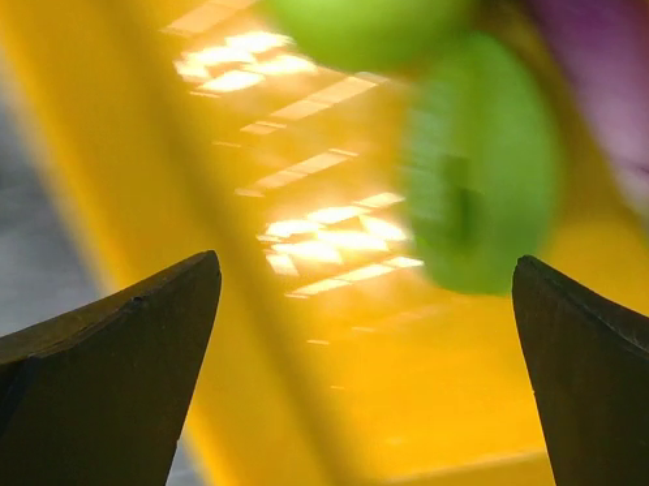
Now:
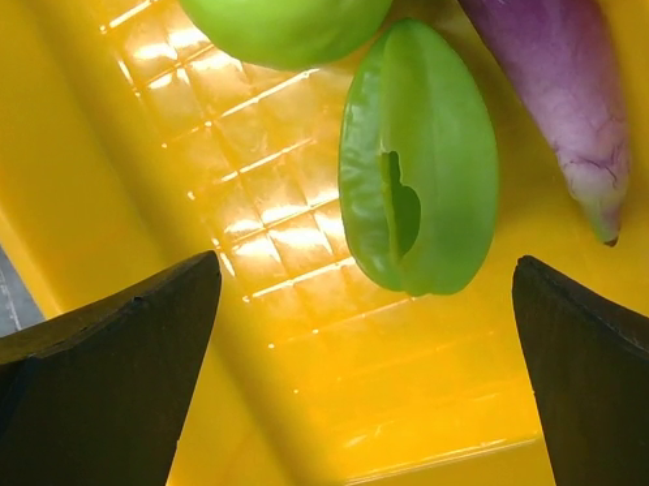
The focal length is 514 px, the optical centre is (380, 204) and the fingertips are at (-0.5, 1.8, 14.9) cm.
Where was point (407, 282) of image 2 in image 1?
[463, 279]
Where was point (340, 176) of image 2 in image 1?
[401, 178]
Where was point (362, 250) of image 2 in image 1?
[421, 249]
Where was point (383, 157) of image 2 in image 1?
[448, 160]
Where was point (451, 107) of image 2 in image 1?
[512, 115]
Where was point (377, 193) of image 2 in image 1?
[436, 194]
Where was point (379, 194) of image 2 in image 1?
[438, 195]
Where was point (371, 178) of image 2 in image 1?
[431, 179]
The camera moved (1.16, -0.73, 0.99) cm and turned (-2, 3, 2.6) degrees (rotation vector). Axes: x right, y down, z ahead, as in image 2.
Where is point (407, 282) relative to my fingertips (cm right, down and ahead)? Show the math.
In image 1: (463, 279)
Lens distortion: small
Without the rotation = (463, 279) rotated by (2, -3, -2.6) degrees = (438, 257)
Shift in x = 438 - 407 = 31 px
Pixels from centre = 438 - 380 = 58 px
Depth = (focal length * move right - pixels from centre * move ahead) / shift = (514 * 1.16 - 58 * 0.99) / 31 = (596.24 - 57.42) / 31 = 538.82 / 31 = 17.4 cm
Right of the camera = (x - centre x) * depth / focal length = (407 - 380) * 17.4 / 514 = 0.9 cm
Down from the camera = (y - centre y) * depth / focal length = (282 - 204) * 17.4 / 514 = 2.6 cm
Offset = (right, down, depth) - fingertips = (0.9, 2.6, 17.4) - (-0.5, 1.8, 14.9) = (1.4, 0.8, 2.5) cm
Between the fingers? no
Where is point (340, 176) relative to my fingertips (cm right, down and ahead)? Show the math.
In image 1: (401, 178)
Lens distortion: small
Without the rotation = (401, 178) rotated by (2, -3, -2.6) degrees = (372, 160)
Shift in x = 372 - 340 = 32 px
Pixels from centre = 372 - 380 = -8 px
Depth = (focal length * move right - pixels from centre * move ahead) / shift = (514 * 1.16 - (-8) * 0.99) / 32 = (596.24 - (-7.92)) / 32 = 604.16 / 32 = 18.9 cm
Right of the camera = (x - centre x) * depth / focal length = (340 - 380) * 18.9 / 514 = -1.5 cm
Down from the camera = (y - centre y) * depth / focal length = (176 - 204) * 18.9 / 514 = -1.0 cm
Offset = (right, down, depth) - fingertips = (-1.5, -1.0, 18.9) - (-0.5, 1.8, 14.9) = (-1.0, -2.8, 4.0) cm
Between the fingers? no
